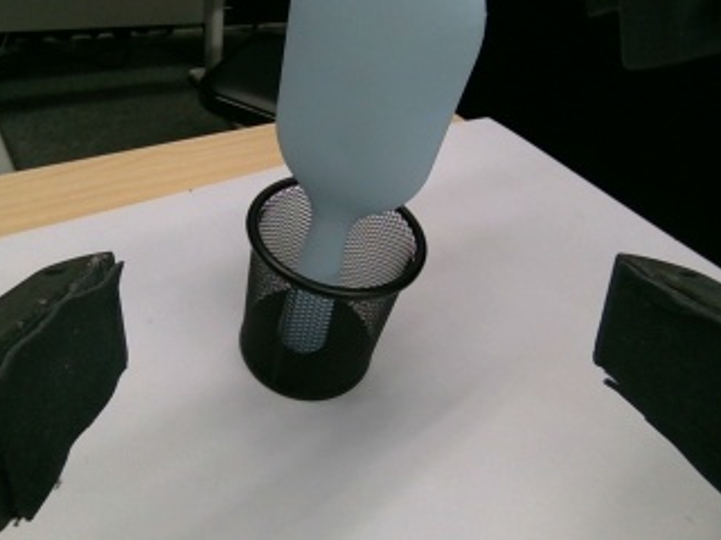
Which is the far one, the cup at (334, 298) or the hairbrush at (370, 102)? cup
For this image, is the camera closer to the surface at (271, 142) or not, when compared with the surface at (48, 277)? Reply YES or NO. NO
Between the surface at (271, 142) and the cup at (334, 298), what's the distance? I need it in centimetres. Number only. 33.0
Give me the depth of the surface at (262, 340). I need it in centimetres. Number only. 26.2
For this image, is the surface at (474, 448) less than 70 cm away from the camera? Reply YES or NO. YES
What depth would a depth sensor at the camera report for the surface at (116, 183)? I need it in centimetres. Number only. 40.3
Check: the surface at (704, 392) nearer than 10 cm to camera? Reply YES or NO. YES
